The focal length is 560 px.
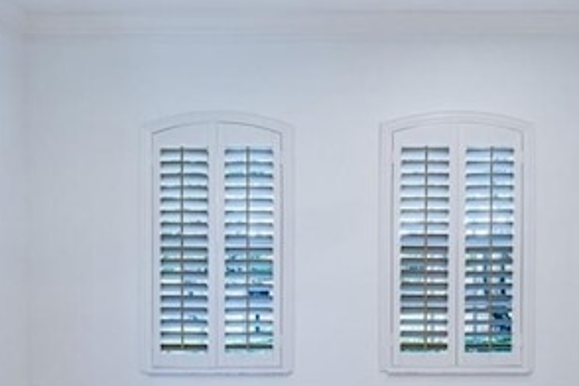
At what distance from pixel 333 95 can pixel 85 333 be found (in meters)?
2.13

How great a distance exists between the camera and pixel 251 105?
3.59 meters

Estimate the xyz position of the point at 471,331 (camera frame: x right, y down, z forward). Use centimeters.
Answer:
(113, 86, 333)

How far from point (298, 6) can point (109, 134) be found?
4.59 feet

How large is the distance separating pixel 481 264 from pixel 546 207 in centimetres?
54

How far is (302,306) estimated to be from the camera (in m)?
3.45

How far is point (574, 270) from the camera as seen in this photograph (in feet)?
10.8

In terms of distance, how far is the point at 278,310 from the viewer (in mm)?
3458

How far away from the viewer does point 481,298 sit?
10.9 ft

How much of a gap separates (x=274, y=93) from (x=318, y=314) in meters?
1.39

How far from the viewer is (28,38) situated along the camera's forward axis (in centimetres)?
375

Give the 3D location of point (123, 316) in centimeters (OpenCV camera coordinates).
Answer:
(-102, 77, 358)

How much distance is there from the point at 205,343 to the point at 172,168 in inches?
43.5

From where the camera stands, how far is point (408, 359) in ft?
11.0

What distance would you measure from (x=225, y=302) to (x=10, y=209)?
1369mm

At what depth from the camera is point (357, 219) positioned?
346 centimetres

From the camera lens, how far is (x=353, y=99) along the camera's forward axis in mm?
3518

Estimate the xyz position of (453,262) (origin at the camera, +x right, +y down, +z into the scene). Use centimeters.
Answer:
(102, 43, 335)
